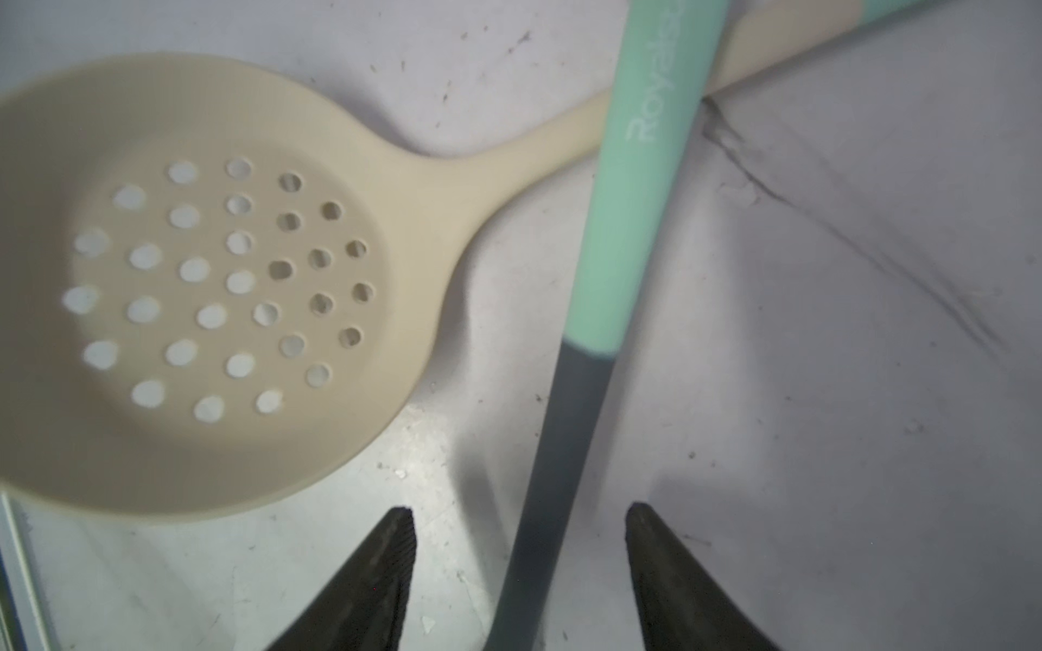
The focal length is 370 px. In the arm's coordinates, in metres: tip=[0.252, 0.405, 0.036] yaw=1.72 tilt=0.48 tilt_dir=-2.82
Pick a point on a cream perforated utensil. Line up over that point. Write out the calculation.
Cream perforated utensil: at (233, 245)
Going straight down, the gripper lands at: (519, 512)
Offset right in the image ≈ -0.078 m
Offset up in the image ≈ 0.068 m
Image right, in the arm's axes = (cos(yaw), sin(yaw)) = (cos(1.72), sin(1.72)) = (-0.149, 0.989)
Image up, in the arm's axes = (-sin(yaw), cos(yaw)) = (-0.989, -0.149)
Move = offset right × image right + offset up × image up = -0.078 × (-0.149, 0.989) + 0.068 × (-0.989, -0.149) = (-0.056, -0.087) m
Goal = tip + move = (0.252, 0.405) + (-0.056, -0.087) = (0.196, 0.318) m
Distance to move = √((-0.056)² + (-0.087)²) = 0.103 m
Already lined up (within 0.02 m)? 0.103 ≥ 0.02, so no
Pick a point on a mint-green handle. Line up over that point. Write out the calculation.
Mint-green handle: at (627, 199)
Going straight down, the gripper lands at: (519, 512)
Offset right in the image ≈ 0.025 m
Offset up in the image ≈ 0.075 m
Image right, in the arm's axes = (cos(yaw), sin(yaw)) = (cos(1.72), sin(1.72)) = (-0.149, 0.989)
Image up, in the arm's axes = (-sin(yaw), cos(yaw)) = (-0.989, -0.149)
Move = offset right × image right + offset up × image up = 0.025 × (-0.149, 0.989) + 0.075 × (-0.989, -0.149) = (-0.078, 0.014) m
Goal = tip + move = (0.252, 0.405) + (-0.078, 0.014) = (0.174, 0.419) m
Distance to move = √((-0.078)² + 0.014²) = 0.079 m
Already lined up (within 0.02 m)? 0.079 ≥ 0.02, so no
